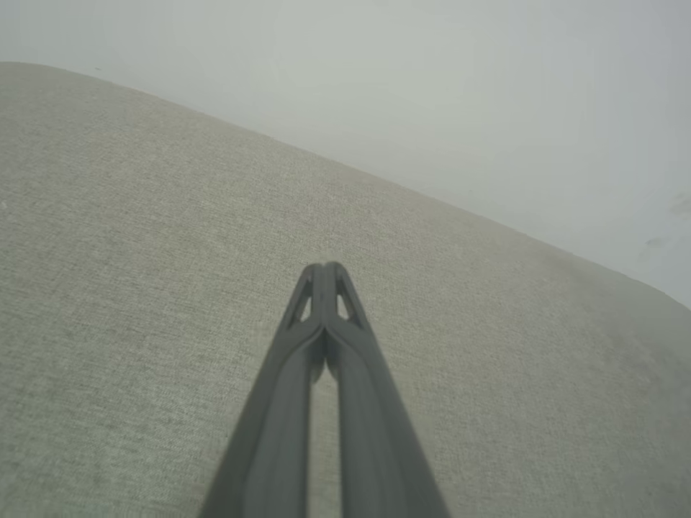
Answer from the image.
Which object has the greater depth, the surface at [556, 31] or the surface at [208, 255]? the surface at [556, 31]
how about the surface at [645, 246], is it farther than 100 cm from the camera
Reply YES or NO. NO
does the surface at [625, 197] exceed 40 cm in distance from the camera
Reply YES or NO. YES
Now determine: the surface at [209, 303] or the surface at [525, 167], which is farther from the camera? the surface at [525, 167]
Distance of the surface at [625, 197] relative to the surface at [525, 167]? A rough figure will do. 22 cm
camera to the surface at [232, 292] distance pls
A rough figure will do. 23 cm
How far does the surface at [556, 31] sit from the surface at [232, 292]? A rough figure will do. 60 cm
